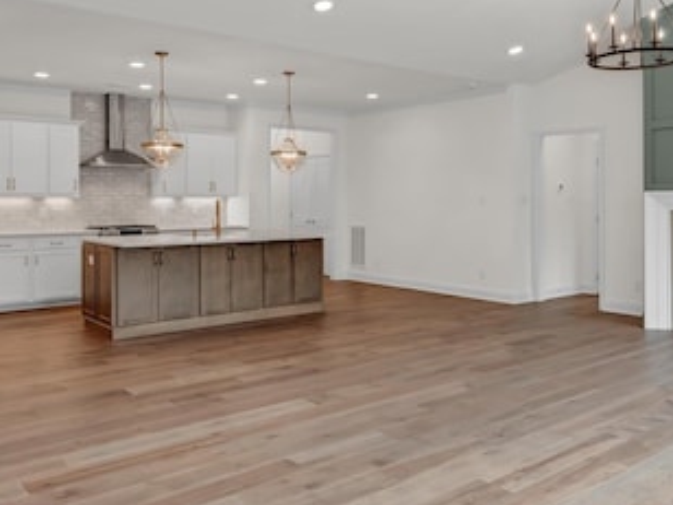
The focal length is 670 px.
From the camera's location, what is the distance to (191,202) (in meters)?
9.86

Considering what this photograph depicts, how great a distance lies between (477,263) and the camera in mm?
8830

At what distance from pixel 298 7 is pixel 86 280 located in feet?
11.8

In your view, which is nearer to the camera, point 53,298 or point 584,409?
point 584,409

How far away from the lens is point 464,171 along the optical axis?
353 inches

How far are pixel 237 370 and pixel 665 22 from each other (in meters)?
5.15

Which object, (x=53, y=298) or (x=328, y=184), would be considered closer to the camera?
(x=53, y=298)

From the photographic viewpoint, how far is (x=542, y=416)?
398cm

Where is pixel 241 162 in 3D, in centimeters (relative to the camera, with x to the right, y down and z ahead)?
(-141, -136, 996)

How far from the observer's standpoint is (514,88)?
322 inches

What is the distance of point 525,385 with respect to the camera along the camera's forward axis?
463cm

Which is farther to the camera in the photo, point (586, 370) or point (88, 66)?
point (88, 66)

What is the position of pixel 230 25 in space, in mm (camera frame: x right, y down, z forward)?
(-880, -1905, 5484)

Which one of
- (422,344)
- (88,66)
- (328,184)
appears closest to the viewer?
(422,344)

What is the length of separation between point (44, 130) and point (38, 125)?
9cm

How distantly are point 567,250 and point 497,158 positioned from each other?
65.2 inches

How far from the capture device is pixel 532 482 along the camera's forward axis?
3.08m

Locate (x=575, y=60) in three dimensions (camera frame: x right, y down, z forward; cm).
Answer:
(277, -223, 754)

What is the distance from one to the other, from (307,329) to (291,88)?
3385 millimetres

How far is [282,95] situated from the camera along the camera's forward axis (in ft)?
29.6

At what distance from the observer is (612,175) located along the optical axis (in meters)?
7.61

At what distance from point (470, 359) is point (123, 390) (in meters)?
2.62

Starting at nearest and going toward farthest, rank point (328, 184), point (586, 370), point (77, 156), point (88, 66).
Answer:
point (586, 370) < point (88, 66) < point (77, 156) < point (328, 184)
